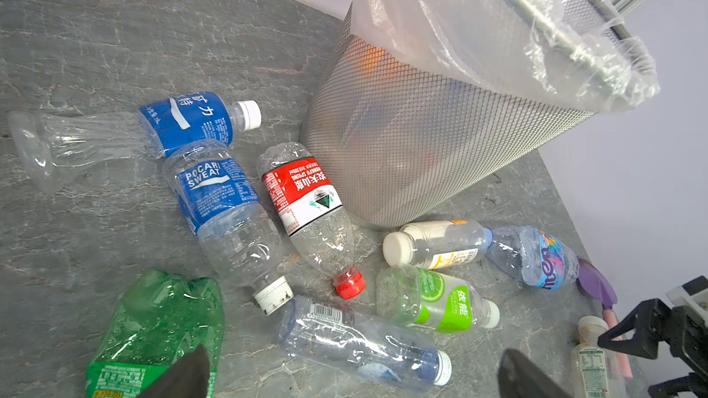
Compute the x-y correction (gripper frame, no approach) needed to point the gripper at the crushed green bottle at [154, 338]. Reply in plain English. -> To line the gripper up with the crushed green bottle at [154, 338] in its own frame, it should move 0.143 meters to the left and 0.106 meters down.
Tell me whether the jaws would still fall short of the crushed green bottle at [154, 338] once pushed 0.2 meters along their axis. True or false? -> False
